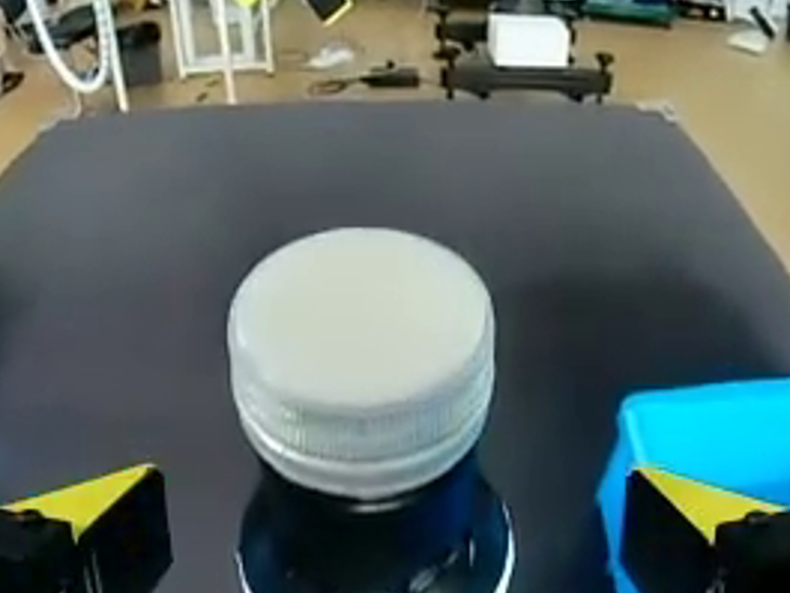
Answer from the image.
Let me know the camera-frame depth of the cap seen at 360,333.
0.087 meters.
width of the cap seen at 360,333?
0.037 meters.
